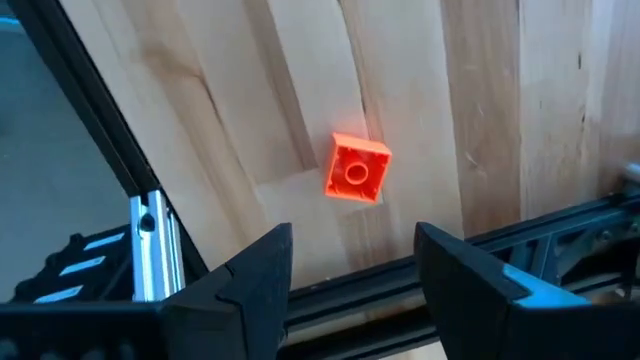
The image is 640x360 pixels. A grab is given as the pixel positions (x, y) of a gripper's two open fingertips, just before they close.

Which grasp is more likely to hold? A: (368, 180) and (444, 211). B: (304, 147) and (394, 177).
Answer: B

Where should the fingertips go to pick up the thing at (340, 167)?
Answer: [[308, 156], [394, 169]]

